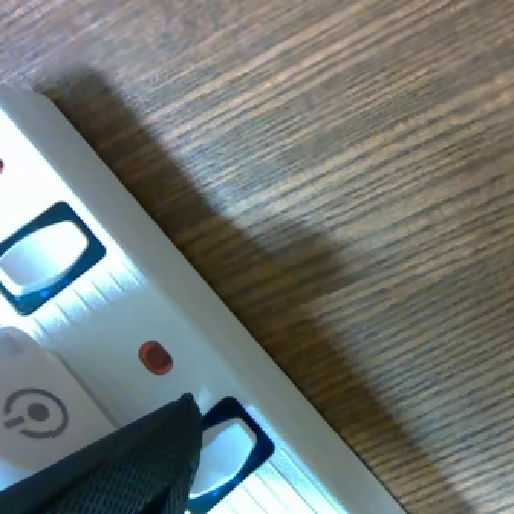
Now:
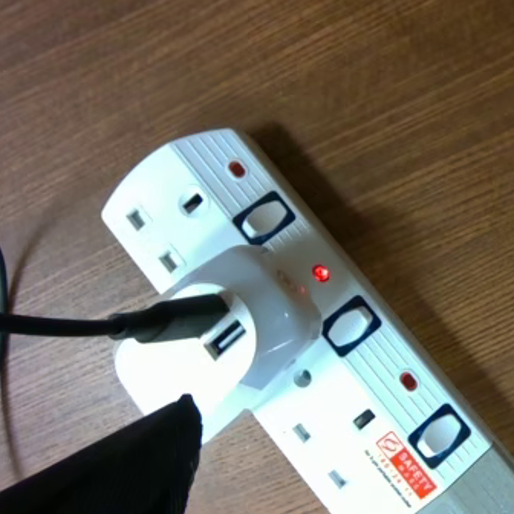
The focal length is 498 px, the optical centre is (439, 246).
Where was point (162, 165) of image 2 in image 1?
out of view
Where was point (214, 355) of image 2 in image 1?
out of view
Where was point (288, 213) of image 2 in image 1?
[92, 245]
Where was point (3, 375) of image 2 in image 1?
out of view
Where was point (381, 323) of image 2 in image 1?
[274, 447]
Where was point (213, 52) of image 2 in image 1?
out of view
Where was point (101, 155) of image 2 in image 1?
out of view
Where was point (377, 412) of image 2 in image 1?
out of view
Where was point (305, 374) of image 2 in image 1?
out of view
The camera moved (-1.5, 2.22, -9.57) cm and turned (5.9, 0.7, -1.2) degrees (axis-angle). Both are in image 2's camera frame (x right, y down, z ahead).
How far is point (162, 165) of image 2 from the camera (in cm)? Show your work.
Same point in image 1: out of view, so can't triangulate
Depth ≈ 19.7 cm
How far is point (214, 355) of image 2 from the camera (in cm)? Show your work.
Same point in image 1: out of view, so can't triangulate
Depth ≈ 15.6 cm
